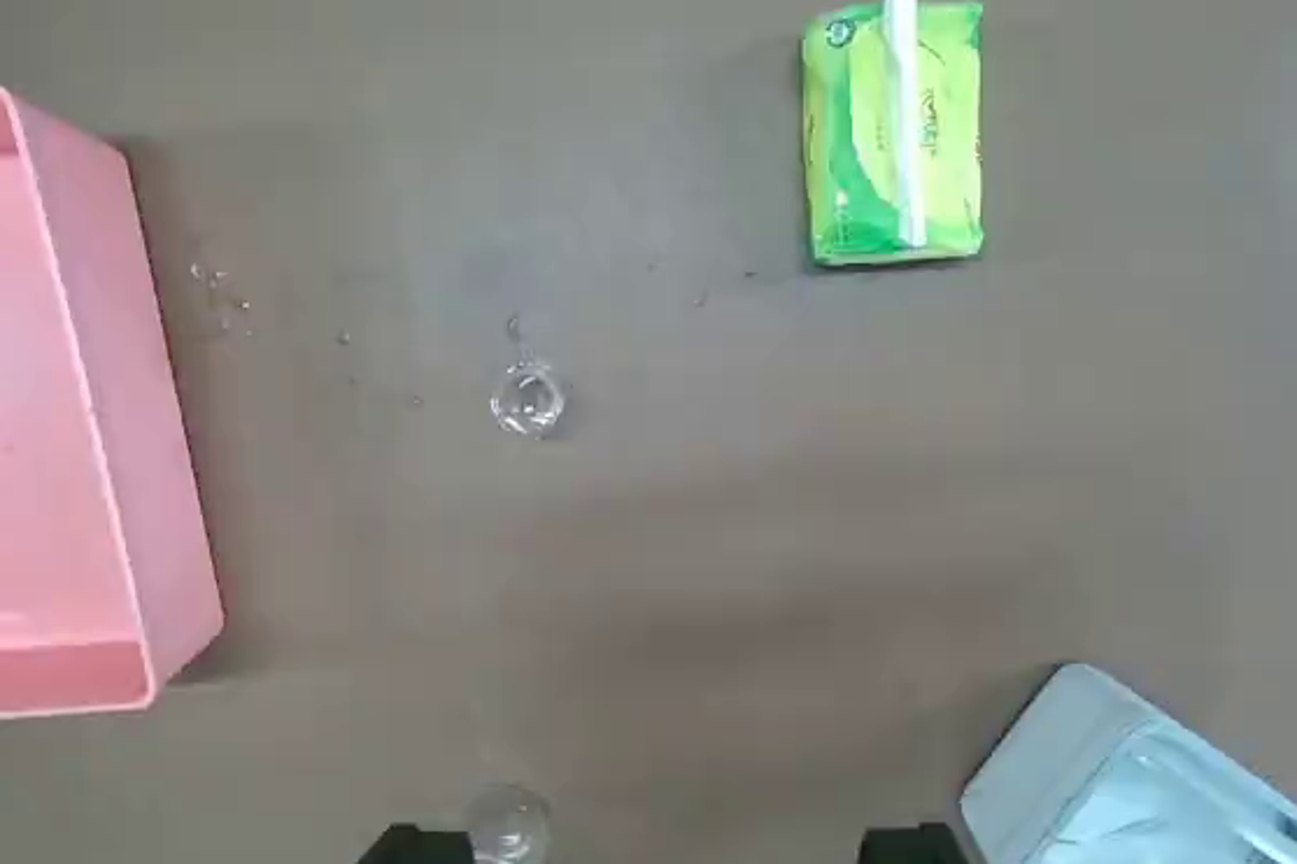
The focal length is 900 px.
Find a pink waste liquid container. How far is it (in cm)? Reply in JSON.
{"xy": [98, 597], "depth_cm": 58.4}
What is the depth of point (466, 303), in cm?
55.3
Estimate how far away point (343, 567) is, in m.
0.59
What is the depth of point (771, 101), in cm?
53.2
